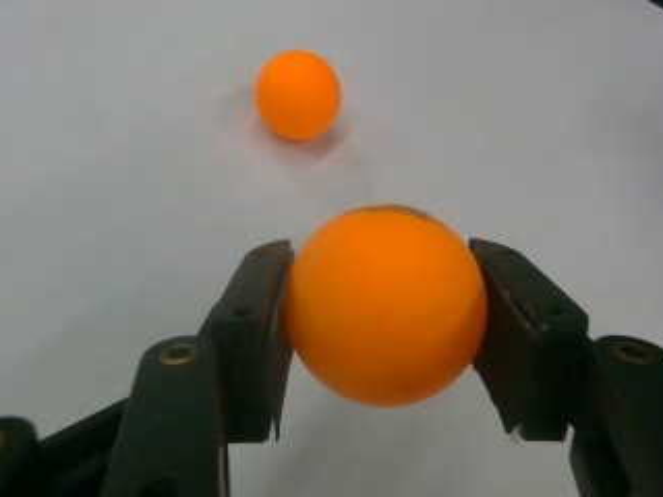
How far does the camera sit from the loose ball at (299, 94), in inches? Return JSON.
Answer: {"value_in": 7.7}
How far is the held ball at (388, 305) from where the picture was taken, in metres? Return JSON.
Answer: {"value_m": 0.067}
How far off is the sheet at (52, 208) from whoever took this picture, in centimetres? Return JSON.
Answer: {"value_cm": 18.0}
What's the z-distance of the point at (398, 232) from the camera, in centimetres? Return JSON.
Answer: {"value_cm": 7.0}
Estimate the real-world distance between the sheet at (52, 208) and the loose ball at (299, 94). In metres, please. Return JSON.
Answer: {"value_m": 0.111}
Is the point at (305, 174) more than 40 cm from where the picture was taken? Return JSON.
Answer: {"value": false}
